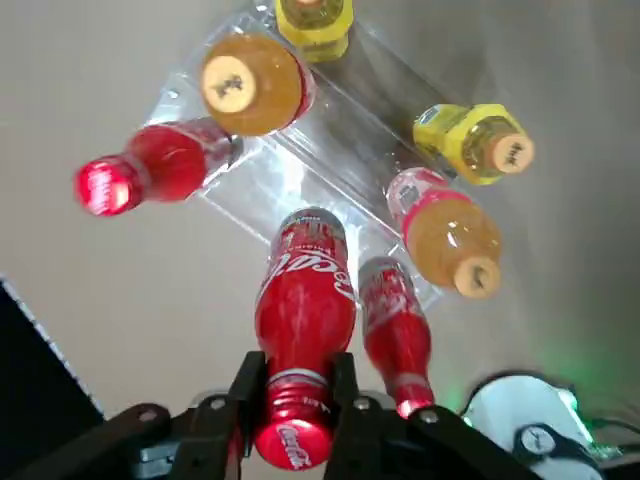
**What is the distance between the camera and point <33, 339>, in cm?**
Roughly 64.3 cm from the viewpoint.

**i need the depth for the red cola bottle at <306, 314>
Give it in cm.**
Somewhere near 16.6 cm.

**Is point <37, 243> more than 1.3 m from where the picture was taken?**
no

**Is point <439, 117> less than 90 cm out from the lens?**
yes

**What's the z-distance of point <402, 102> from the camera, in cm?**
The depth is 47.9 cm.

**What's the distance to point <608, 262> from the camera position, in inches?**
Approximately 21.3 in.

